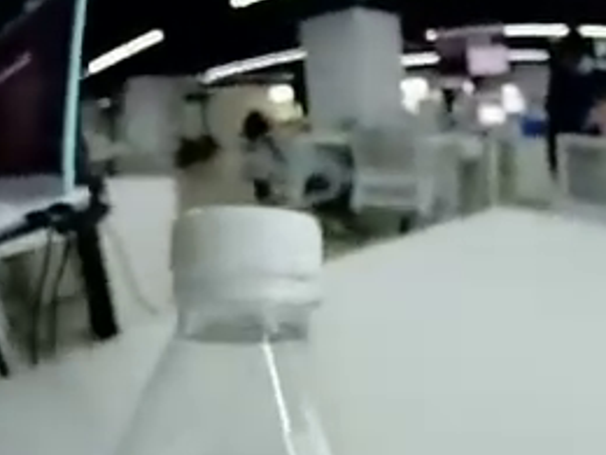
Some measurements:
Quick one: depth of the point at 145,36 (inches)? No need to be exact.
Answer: Close to 208 in.
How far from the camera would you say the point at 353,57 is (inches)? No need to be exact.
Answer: Its depth is about 207 in.
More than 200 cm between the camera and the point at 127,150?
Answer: yes
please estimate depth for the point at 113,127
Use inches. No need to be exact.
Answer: 210 in, roughly.
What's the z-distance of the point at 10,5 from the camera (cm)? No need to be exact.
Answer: Estimated at 361 cm.
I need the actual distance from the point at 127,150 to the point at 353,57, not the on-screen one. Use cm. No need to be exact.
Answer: Approximately 273 cm.
